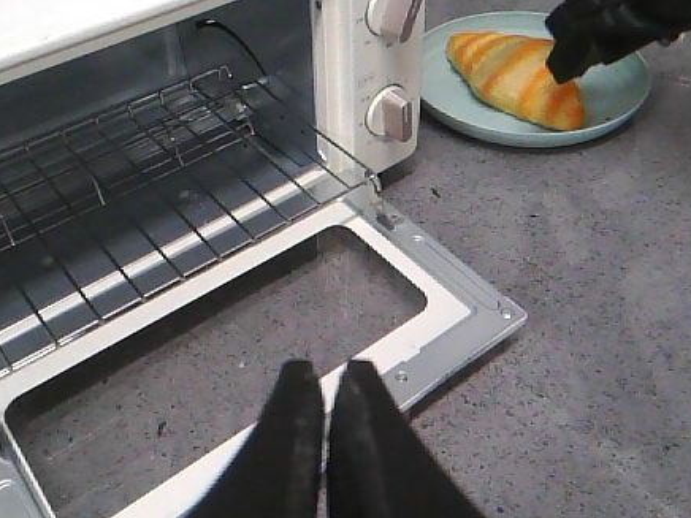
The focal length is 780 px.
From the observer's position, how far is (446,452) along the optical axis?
42.2 cm

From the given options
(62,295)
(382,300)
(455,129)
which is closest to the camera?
(62,295)

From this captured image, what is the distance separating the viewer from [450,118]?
1.987 ft

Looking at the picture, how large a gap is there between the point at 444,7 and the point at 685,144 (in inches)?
11.46

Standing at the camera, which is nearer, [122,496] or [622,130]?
[122,496]

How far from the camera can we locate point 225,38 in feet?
1.778

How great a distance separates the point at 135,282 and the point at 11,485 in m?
0.128

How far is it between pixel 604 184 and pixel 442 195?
0.119 metres

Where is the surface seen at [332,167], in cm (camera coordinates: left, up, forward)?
(0.9, 6.2, 51.9)

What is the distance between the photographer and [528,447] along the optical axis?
42.4 cm

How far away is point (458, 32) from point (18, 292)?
44.8cm

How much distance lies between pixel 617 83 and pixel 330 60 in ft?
1.001

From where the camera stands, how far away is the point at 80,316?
0.435 meters

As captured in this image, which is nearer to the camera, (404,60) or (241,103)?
(404,60)

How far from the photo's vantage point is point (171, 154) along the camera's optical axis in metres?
0.546

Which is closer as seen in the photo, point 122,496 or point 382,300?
point 122,496

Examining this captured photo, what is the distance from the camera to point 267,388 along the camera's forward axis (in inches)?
17.70

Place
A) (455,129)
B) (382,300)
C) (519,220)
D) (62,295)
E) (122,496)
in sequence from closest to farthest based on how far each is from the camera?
(122,496) < (62,295) < (382,300) < (519,220) < (455,129)

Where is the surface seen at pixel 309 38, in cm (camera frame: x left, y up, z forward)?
(2.2, 13.7, 47.5)

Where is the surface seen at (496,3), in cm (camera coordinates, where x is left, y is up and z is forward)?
(-15.5, 26.1, 78.8)

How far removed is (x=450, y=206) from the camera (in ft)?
1.847

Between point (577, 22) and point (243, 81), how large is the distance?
234 millimetres

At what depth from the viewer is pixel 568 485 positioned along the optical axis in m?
0.408
